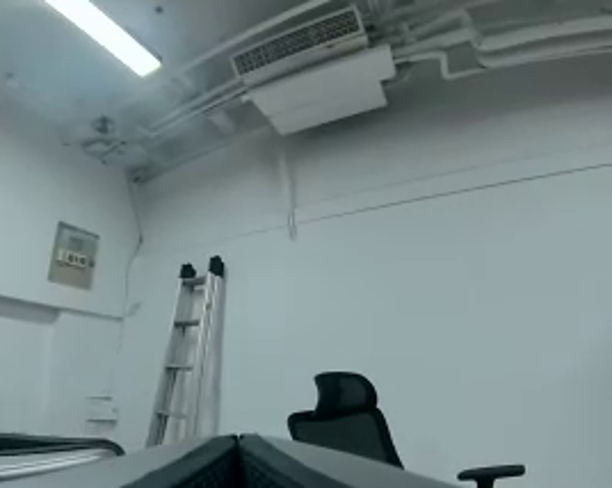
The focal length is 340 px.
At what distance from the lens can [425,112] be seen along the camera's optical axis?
2.436 meters

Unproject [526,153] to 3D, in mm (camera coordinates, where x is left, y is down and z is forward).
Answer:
(-1416, -578, 2067)

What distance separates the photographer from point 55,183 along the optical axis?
2430 mm

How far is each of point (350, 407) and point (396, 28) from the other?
2184 mm

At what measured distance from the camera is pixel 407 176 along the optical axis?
2337 millimetres

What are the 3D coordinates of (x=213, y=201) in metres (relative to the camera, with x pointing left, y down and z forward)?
(0.802, -0.380, 2.931)

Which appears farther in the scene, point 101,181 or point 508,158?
point 101,181

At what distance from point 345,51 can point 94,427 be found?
3.488 meters

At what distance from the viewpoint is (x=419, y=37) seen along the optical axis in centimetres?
196.7

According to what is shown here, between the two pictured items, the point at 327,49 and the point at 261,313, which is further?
the point at 261,313

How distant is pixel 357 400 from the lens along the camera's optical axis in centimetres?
127.9

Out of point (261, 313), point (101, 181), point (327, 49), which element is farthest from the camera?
point (101, 181)

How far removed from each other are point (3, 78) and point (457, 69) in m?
3.296

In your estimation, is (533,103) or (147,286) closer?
(533,103)

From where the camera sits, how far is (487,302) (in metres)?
1.911

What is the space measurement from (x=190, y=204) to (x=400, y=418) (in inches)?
95.64

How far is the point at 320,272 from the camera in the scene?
2.354m

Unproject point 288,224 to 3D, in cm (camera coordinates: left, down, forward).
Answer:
(12.5, -14.7, 256.7)

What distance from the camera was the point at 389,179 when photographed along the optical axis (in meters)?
2.382

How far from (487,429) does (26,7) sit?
383.4 cm

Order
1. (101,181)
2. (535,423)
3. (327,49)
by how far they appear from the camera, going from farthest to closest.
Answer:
(101,181), (327,49), (535,423)

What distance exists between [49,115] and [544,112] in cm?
381.2

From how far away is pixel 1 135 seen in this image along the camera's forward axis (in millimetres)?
1997
